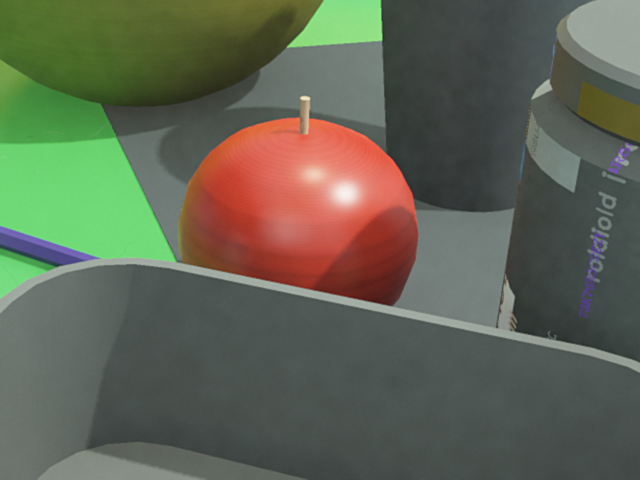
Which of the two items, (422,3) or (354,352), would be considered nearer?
(354,352)

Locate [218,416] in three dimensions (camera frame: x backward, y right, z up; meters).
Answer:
(-0.280, -0.025, -0.043)

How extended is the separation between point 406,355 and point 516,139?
164mm

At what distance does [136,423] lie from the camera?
0.287 m

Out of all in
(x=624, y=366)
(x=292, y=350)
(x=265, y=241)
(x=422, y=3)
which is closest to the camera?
(x=624, y=366)

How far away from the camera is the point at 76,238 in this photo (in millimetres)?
385

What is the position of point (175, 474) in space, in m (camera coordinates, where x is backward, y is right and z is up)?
(-0.280, -0.035, -0.057)

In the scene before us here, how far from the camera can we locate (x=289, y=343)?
0.865 ft

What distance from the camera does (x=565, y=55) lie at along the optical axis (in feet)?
0.822

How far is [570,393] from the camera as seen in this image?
24.8cm

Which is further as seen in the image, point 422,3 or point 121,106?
point 121,106

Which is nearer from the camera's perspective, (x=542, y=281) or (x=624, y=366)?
(x=624, y=366)

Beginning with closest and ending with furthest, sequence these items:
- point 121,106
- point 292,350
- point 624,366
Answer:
point 624,366 → point 292,350 → point 121,106

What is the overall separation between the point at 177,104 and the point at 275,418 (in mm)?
239

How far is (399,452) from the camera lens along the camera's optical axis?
0.269 metres

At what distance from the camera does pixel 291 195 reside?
298 millimetres

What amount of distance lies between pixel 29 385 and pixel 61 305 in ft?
0.065

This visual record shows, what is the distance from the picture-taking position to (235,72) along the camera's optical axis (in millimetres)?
463

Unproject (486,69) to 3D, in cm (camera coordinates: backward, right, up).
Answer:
(-38.2, 5.5, 5.7)

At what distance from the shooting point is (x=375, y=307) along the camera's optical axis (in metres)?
0.254

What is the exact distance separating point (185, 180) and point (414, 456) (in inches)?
7.38

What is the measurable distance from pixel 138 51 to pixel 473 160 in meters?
0.131

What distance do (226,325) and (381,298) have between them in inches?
2.35
